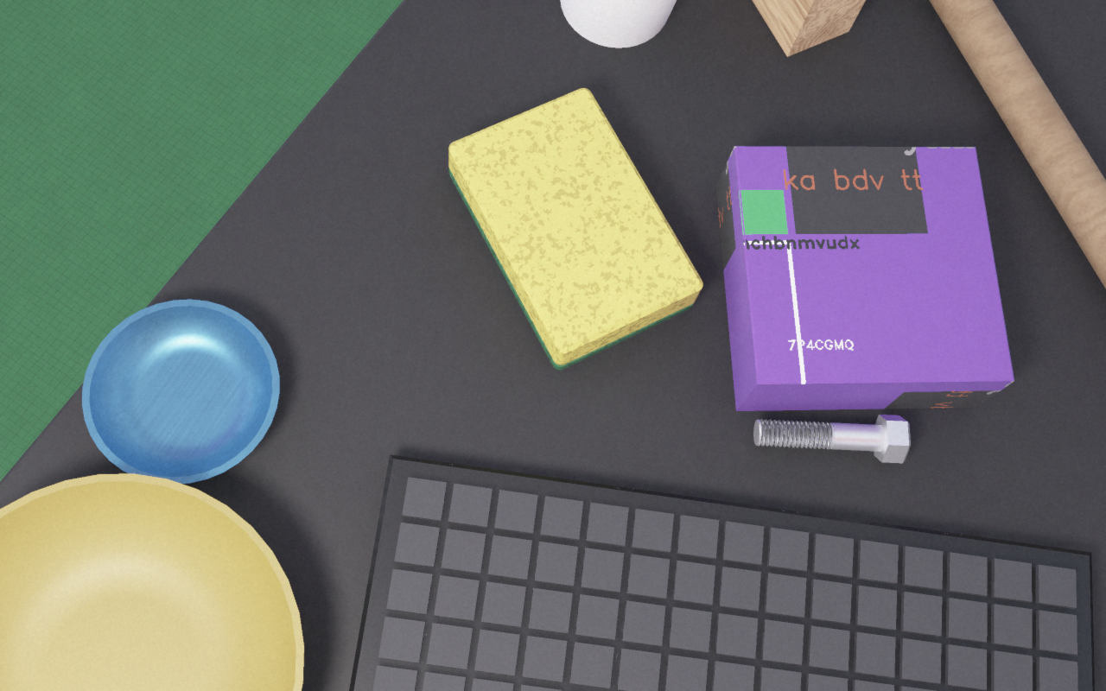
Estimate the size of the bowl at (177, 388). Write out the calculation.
True size ≈ 8.0 cm
Edges: (86, 371), (276, 407)
Apparent size = √((276 - 86)² + (407 - 371)²) = 193 px
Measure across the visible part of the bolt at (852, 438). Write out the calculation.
True size ≈ 6.7 cm
Edges: (753, 438), (910, 438)
Apparent size = 910 - 753 = 157 px
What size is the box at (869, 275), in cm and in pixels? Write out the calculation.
True size ≈ 11.7 cm
Edges: (724, 278), (997, 274)
Apparent size = √((997 - 724)² + (278 - 274)²) = 273 px
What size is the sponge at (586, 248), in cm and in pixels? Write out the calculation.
True size ≈ 11.3 cm
Edges: (515, 115), (633, 335)
Apparent size = √((633 - 515)² + (335 - 115)²) = 250 px
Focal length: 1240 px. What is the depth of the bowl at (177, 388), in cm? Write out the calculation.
Distance = focal length × true size / apparent size = 1240 × 8.0 / 193 = 51.4 cm
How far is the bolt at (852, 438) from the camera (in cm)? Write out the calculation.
Distance = focal length × true size / apparent size = 1240 × 6.7 / 157 = 52.9 cm
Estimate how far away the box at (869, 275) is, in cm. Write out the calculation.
Distance = focal length × true size / apparent size = 1240 × 11.7 / 273 = 53.1 cm
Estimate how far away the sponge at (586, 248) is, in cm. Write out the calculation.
Distance = focal length × true size / apparent size = 1240 × 11.3 / 250 = 56.0 cm
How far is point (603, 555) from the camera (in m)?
0.508
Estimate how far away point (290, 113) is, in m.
1.453
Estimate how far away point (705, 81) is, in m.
0.605
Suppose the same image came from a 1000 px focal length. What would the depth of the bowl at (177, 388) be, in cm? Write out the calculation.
Distance = focal length × true size / apparent size = 1000 × 8.0 / 193 = 41.5 cm
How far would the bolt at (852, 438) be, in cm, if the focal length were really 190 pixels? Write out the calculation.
Distance = focal length × true size / apparent size = 190 × 6.7 / 157 = 8.1 cm
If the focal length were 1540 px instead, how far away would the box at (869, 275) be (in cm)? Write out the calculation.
Distance = focal length × true size / apparent size = 1540 × 11.7 / 273 = 66.0 cm
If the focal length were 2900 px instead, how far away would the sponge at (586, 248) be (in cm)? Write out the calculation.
Distance = focal length × true size / apparent size = 2900 × 11.3 / 250 = 131.1 cm
